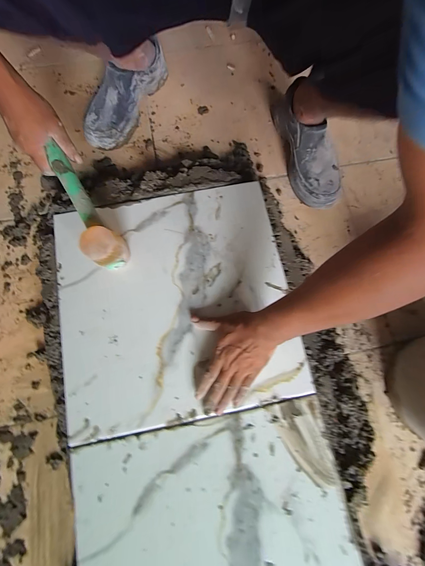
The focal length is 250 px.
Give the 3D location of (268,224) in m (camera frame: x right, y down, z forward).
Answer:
(0.105, -0.109, 0.468)

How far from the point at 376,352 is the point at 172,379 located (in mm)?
395

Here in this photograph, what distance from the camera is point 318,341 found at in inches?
18.46

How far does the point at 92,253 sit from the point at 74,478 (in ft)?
1.126

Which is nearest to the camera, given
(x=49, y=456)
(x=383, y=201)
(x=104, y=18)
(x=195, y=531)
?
(x=104, y=18)

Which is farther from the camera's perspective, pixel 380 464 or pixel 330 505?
pixel 380 464

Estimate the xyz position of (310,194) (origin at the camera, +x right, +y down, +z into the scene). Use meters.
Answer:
(0.203, -0.181, 0.513)

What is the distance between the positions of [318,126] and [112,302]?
506 millimetres

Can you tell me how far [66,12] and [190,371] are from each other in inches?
18.82

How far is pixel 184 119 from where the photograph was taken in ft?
1.935

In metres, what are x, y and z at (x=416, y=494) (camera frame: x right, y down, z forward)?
(0.361, 0.374, 0.441)

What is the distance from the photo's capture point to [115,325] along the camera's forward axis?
1.393 feet

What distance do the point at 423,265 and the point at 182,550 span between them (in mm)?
478

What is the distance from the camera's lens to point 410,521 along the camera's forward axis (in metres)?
0.432

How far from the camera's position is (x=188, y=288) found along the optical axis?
1.444 feet

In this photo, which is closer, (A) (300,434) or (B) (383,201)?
(A) (300,434)

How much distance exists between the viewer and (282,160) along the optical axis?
57.4 centimetres

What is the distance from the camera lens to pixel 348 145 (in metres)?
0.596

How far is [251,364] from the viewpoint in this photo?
0.381 m

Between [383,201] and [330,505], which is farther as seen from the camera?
[383,201]

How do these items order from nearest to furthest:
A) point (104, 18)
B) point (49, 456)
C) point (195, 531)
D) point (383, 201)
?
point (104, 18)
point (195, 531)
point (49, 456)
point (383, 201)

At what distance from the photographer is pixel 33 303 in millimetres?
492

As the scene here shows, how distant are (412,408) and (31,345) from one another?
679 millimetres
